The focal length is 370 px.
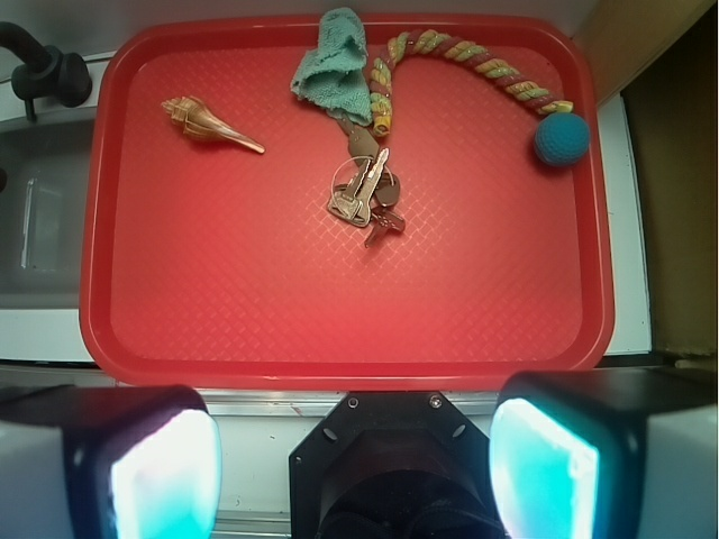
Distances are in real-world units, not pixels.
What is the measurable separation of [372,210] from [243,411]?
187mm

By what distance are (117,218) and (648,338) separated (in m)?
0.448

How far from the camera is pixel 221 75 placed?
0.307 m

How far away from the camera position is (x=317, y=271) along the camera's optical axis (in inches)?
11.34

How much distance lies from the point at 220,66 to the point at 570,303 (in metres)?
0.346

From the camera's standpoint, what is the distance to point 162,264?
0.295 metres

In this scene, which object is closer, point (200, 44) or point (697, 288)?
point (697, 288)

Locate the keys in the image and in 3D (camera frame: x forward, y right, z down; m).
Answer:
[366, 192], at (0.285, 0.019, -0.063)

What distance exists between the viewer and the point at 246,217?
0.295 meters

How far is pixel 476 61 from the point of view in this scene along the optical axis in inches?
11.33

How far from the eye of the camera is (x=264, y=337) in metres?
0.285

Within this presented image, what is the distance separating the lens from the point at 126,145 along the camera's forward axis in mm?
308

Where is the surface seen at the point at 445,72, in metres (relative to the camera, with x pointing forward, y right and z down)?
(0.299, 0.086, -0.168)

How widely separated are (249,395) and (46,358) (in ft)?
0.610

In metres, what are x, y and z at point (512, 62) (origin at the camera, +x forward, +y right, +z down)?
(0.299, 0.144, -0.179)

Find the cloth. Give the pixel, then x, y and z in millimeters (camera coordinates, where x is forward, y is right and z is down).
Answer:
(334, 62), at (268, -5, -157)

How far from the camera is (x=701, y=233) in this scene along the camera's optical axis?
9.21 inches

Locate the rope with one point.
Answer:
(454, 51)
